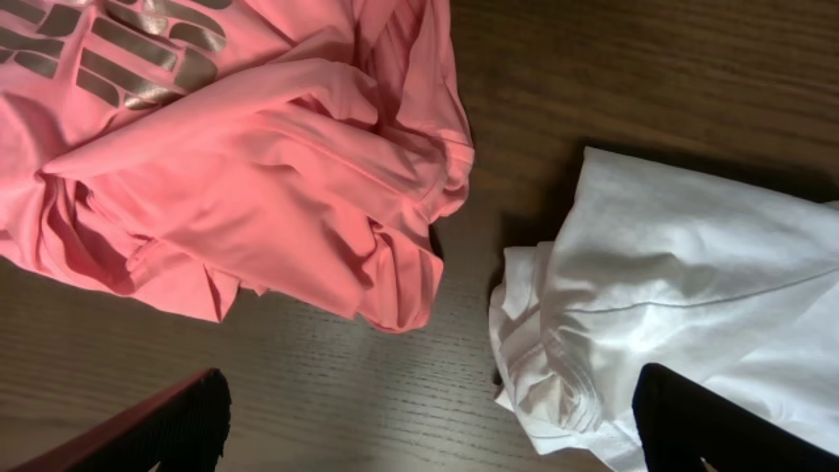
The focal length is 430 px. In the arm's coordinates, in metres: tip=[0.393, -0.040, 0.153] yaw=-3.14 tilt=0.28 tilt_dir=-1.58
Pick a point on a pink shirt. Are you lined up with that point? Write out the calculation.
Pink shirt: at (237, 144)
Going straight down, the gripper lands at: (420, 251)
Offset right in the picture ≈ -0.087 m
Offset up in the picture ≈ 0.056 m
Picture right, in the arm's axes = (cos(yaw), sin(yaw)) = (cos(-3.14), sin(-3.14)) = (-1.000, -0.002)
Picture up, in the arm's axes = (-sin(yaw), cos(yaw)) = (0.002, -1.000)
Move = offset right × picture right + offset up × picture up = -0.087 × (-1.000, -0.002) + 0.056 × (0.002, -1.000) = (0.087, -0.056) m
New position = tip + move = (0.393, -0.040) + (0.087, -0.056) = (0.480, -0.096) m
Length of the move = √(0.087² + (-0.056)²) = 0.103 m
Lined up (within 0.02 m)? 0.103 ≥ 0.02, so no
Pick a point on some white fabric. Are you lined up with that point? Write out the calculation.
White fabric: at (683, 279)
Going straight down, the gripper lands at: (420, 251)
Offset right in the picture ≈ 0.143 m
Offset up in the picture ≈ -0.012 m
Picture right, in the arm's axes = (cos(yaw), sin(yaw)) = (cos(-3.14), sin(-3.14)) = (-1.000, -0.002)
Picture up, in the arm's axes = (-sin(yaw), cos(yaw)) = (0.002, -1.000)
Move = offset right × picture right + offset up × picture up = 0.143 × (-1.000, -0.002) + (-0.012) × (0.002, -1.000) = (-0.143, 0.012) m
New position = tip + move = (0.393, -0.040) + (-0.143, 0.012) = (0.250, -0.028) m
Length of the move = √((-0.143)² + 0.012²) = 0.144 m
Lined up (within 0.02 m)? 0.144 ≥ 0.02, so no
